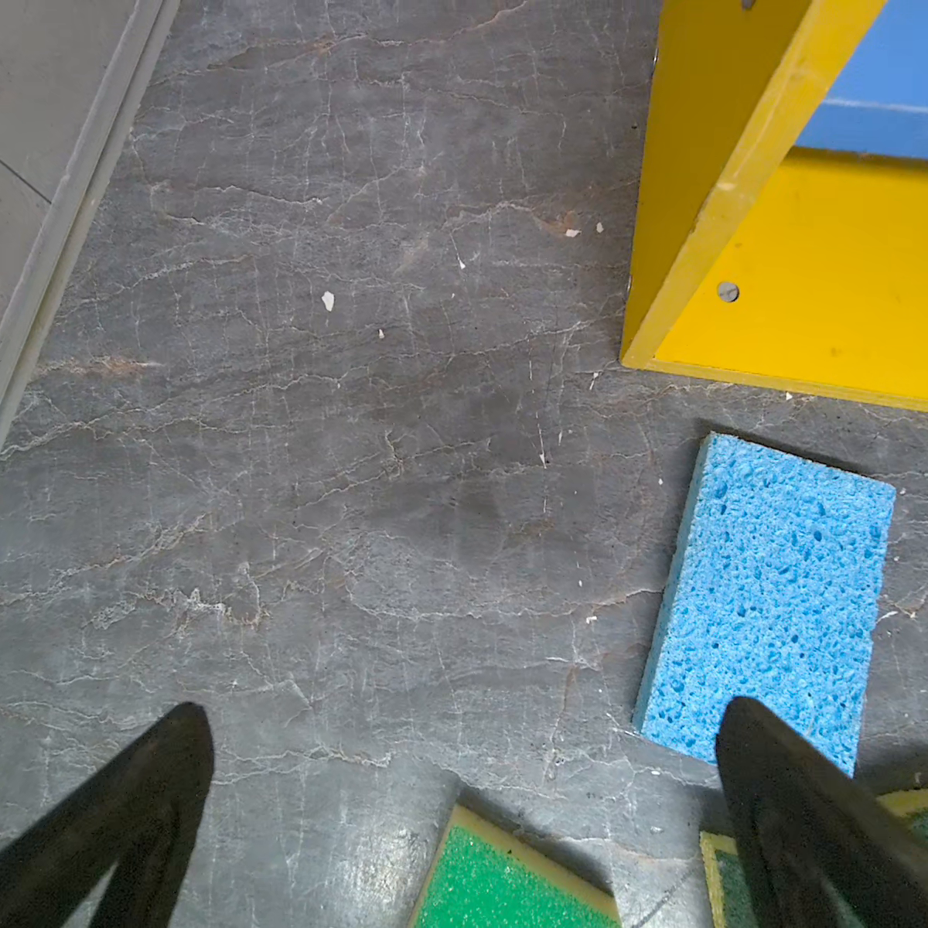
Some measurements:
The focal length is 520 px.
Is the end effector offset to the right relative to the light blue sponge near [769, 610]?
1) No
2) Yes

1

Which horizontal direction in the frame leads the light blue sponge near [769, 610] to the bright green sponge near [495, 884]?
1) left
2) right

1

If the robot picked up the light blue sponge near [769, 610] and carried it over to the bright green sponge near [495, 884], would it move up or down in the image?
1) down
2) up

1

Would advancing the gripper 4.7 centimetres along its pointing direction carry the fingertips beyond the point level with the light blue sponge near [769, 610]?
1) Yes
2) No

2

